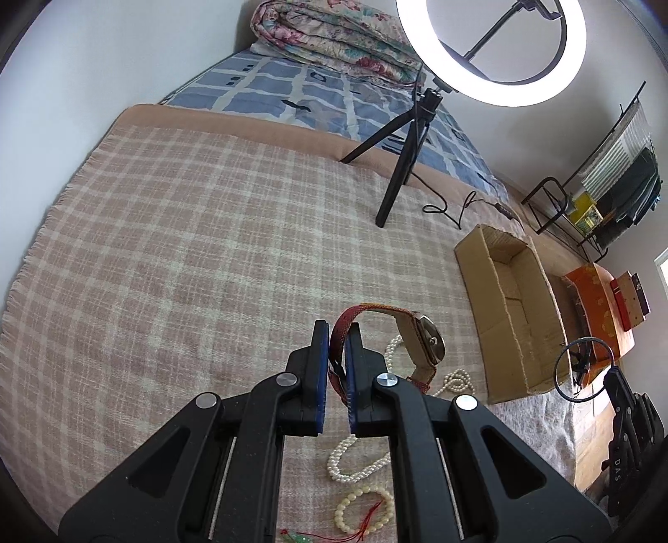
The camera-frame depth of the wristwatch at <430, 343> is 11.7cm.
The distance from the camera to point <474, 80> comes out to 20.9cm.
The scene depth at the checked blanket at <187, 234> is 24.3cm.
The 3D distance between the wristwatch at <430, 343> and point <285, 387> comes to 7.6cm.
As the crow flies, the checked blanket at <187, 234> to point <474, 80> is 37.5cm.
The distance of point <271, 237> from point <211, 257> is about 7.0cm.
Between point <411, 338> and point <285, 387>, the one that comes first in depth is point <285, 387>.
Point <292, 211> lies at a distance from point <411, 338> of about 23.1cm.
